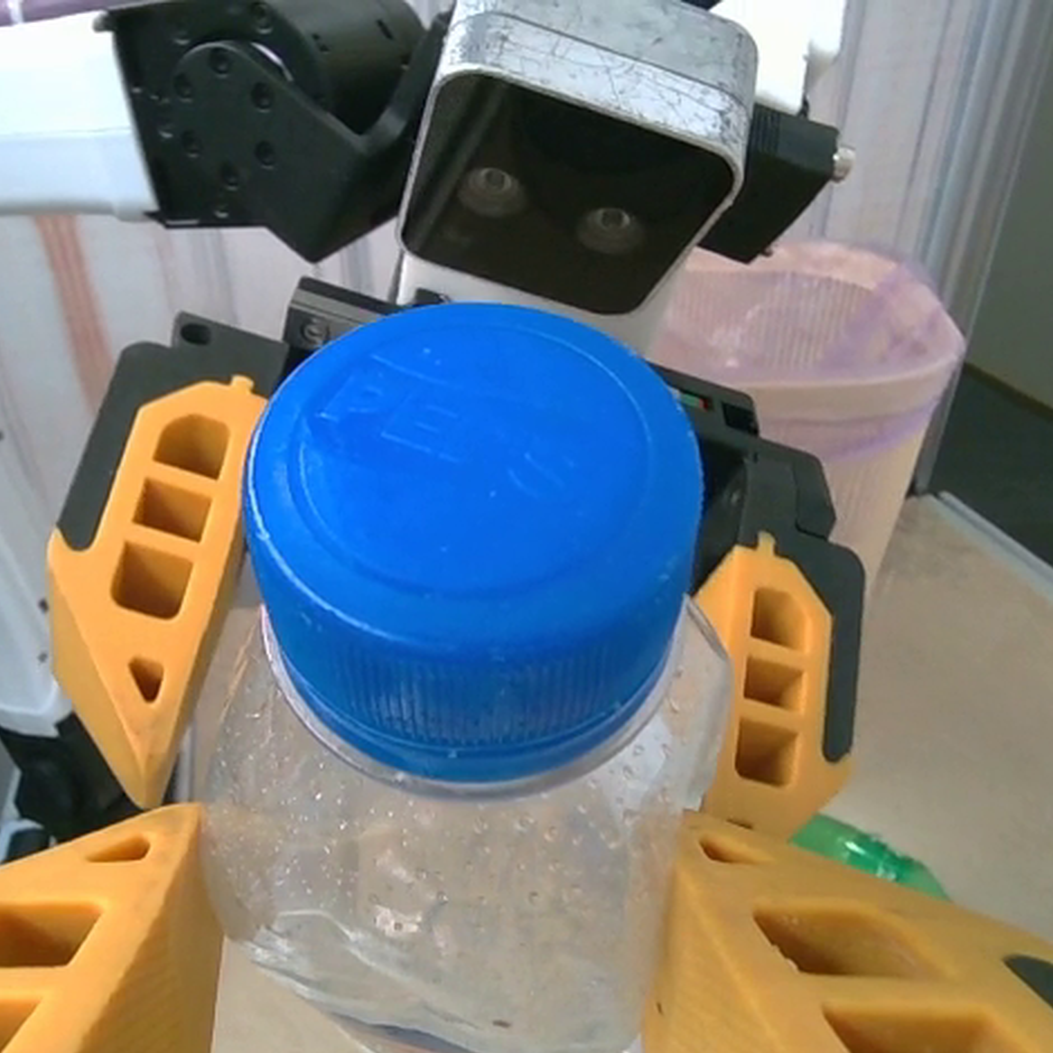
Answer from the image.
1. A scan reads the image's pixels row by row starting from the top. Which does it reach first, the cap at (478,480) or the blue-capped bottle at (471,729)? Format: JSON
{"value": "the cap"}
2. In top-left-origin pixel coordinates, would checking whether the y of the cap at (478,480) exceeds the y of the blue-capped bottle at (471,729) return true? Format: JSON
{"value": "no"}
